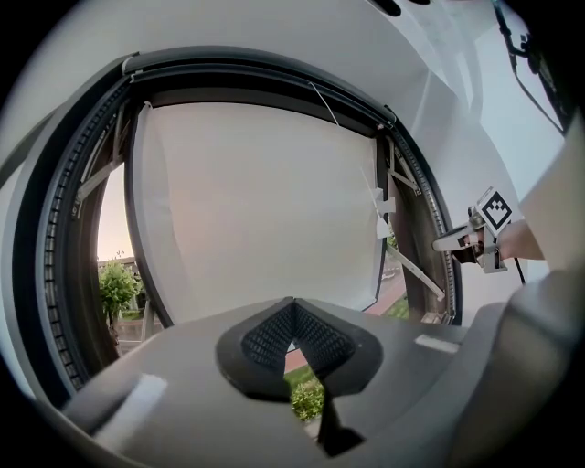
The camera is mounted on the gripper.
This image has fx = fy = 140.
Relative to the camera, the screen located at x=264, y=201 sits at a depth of 339 mm.
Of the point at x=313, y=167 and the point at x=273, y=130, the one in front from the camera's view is the point at x=273, y=130.
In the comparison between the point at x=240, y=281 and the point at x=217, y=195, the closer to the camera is the point at x=217, y=195.
